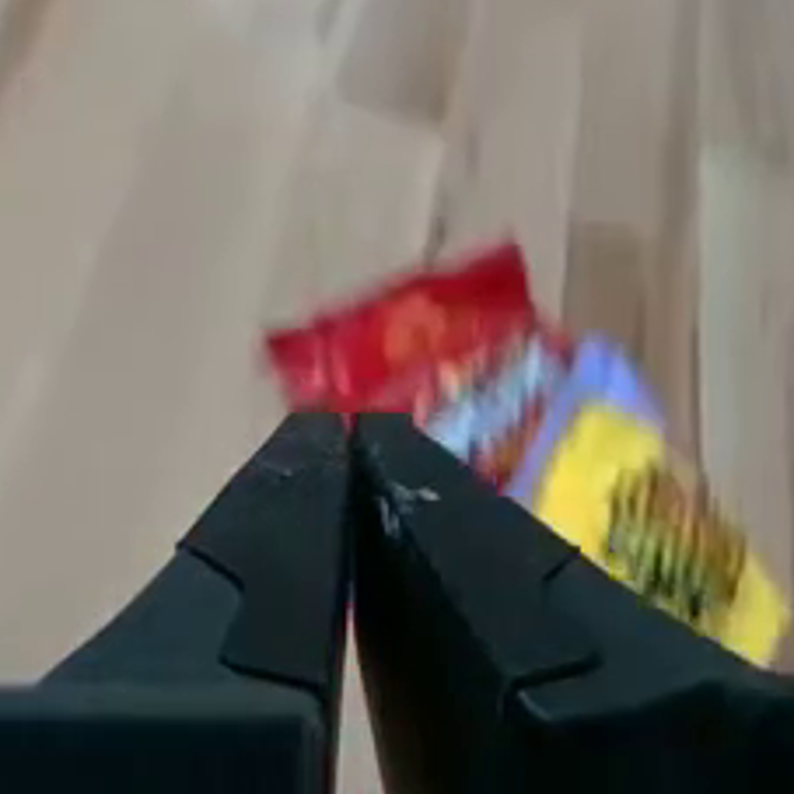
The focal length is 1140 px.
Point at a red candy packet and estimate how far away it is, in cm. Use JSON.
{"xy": [442, 351], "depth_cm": 30.9}
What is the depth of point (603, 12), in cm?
41.8
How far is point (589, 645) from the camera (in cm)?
6.3
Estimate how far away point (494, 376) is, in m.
0.31
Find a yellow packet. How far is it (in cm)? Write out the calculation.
Location: (620, 505)
Endpoints: (558, 442), (784, 624)
Apparent span = sqrt((784 - 558)^2 + (624 - 442)^2) = 290 px
Physical span ≈ 7.2 cm
Distance from the camera = focal length * physical span / apparent span = 1140 * 7.2 / 290 = 28.3 cm
